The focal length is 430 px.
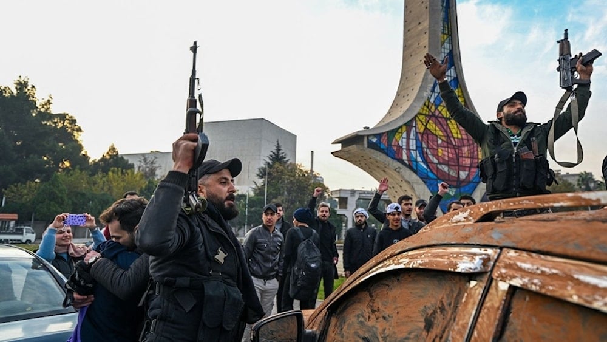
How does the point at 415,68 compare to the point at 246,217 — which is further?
the point at 246,217

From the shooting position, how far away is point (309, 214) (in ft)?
17.6

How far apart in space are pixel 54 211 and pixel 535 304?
125ft

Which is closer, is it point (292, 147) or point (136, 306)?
point (136, 306)

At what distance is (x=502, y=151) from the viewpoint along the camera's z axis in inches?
113

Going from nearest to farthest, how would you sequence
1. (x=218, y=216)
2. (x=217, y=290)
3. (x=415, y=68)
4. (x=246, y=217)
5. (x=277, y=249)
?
(x=217, y=290), (x=218, y=216), (x=277, y=249), (x=415, y=68), (x=246, y=217)

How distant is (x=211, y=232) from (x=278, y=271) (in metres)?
2.89

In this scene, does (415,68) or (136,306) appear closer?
(136,306)

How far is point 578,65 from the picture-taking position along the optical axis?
108 inches

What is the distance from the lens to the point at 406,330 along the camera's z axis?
1154 millimetres

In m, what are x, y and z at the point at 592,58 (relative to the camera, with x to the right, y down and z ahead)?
(1.83, -0.71, 2.71)

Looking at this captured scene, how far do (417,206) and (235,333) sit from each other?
480 centimetres

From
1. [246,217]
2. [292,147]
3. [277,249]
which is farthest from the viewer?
[292,147]

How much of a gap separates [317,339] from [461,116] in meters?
2.24

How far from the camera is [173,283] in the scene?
1816 mm

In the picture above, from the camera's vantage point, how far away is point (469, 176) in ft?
71.3

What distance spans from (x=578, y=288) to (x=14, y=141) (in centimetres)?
4507

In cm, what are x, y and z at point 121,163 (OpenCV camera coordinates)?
(-2336, -93, 5491)

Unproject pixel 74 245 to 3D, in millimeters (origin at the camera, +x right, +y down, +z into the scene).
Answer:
(-2057, 667, 3859)

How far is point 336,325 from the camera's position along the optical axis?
4.70ft

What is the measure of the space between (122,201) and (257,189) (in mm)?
48163

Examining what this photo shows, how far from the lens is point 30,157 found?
3722 cm

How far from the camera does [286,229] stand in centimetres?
607
